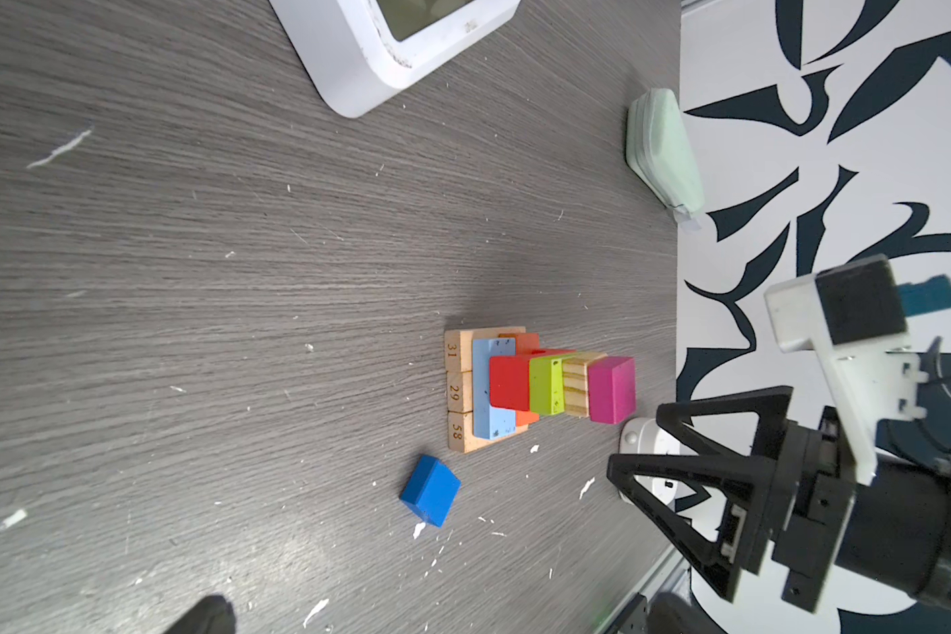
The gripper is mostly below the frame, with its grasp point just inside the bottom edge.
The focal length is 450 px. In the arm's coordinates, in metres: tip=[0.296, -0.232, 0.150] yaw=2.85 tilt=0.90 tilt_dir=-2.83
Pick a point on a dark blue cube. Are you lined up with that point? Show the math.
Dark blue cube: at (429, 490)
Spot straight below the gripper: (192, 496)
Offset right in the picture ≈ 0.127 m
Offset up in the picture ≈ -0.019 m
Picture right, in the arm's axes = (cos(yaw), sin(yaw)) = (cos(2.85), sin(2.85)) = (-0.958, 0.287)
Picture up, in the arm's axes = (-sin(yaw), cos(yaw)) = (-0.287, -0.958)
Move = offset right * picture right + offset up * picture up = 0.127 * (-0.958, 0.287) + (-0.019) * (-0.287, -0.958) = (-0.116, 0.055) m
New position = tip + move = (0.296, -0.232) + (-0.116, 0.055) = (0.180, -0.177) m
Length of the move = sqrt((-0.116)^2 + 0.055^2) = 0.128 m
Lined up (within 0.02 m)? 0.128 >= 0.02, so no
